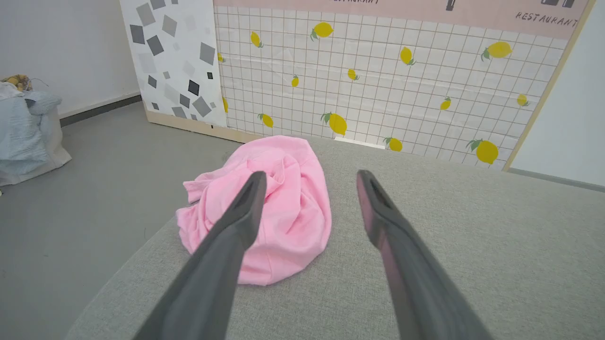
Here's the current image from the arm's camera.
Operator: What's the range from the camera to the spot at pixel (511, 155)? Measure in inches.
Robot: 31.4 in
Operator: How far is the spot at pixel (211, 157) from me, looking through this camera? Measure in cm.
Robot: 106.3 cm
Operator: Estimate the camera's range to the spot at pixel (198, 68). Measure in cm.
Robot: 104.4 cm
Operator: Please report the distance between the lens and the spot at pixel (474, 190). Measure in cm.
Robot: 35.0 cm
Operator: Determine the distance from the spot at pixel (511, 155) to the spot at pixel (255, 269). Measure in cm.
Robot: 98.8 cm
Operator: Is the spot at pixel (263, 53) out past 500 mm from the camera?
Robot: yes
